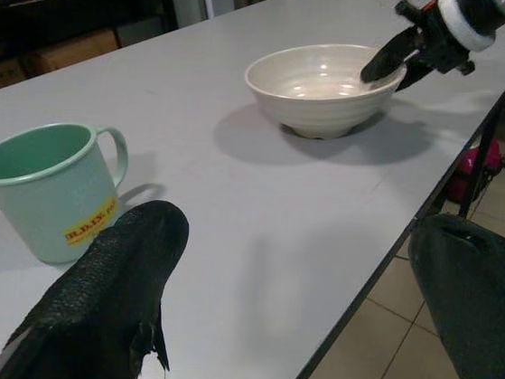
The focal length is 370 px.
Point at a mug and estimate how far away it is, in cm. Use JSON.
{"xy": [45, 175], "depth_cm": 22.1}
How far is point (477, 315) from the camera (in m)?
0.072
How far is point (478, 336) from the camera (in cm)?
7.1
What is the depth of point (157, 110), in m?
0.467
